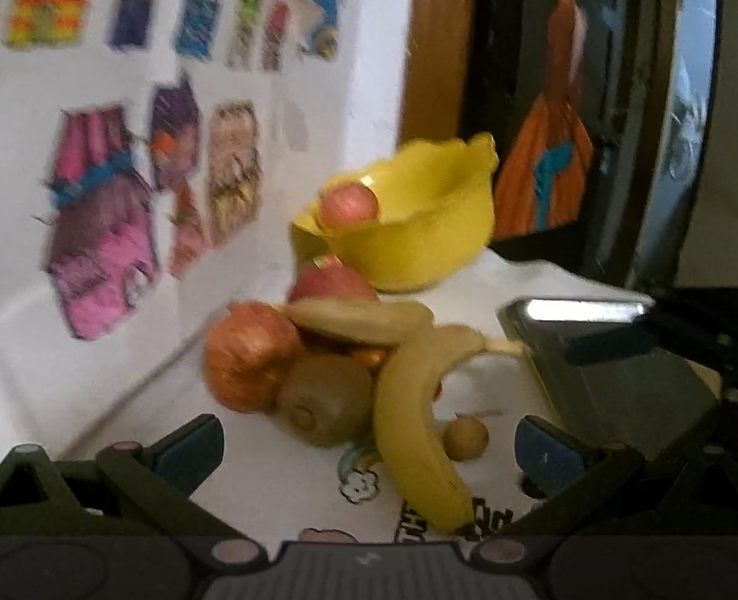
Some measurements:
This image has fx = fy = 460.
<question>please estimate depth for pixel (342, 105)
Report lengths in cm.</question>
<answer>approx. 54.8 centimeters</answer>
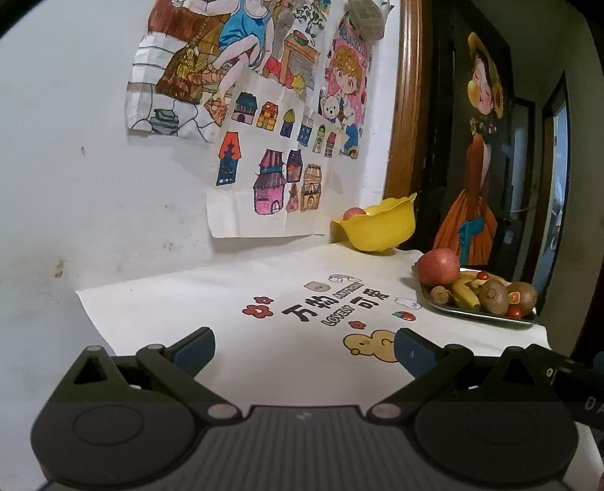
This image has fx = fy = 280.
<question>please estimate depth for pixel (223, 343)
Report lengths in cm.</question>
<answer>approx. 21.9 centimeters</answer>
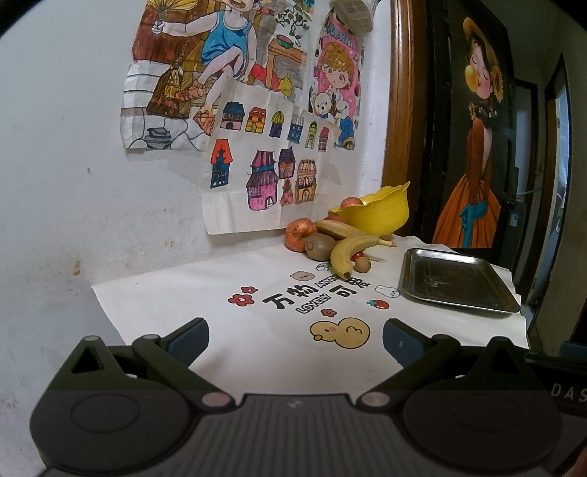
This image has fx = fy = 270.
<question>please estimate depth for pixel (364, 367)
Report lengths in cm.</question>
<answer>approx. 22.8 centimeters</answer>
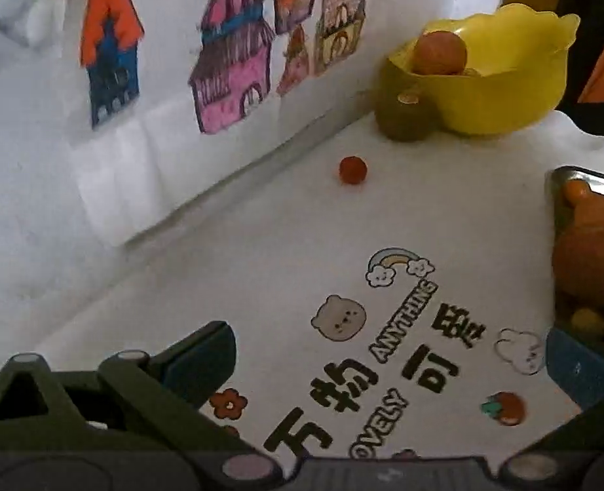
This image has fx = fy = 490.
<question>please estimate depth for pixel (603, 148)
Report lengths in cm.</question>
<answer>approx. 55.5 centimeters</answer>
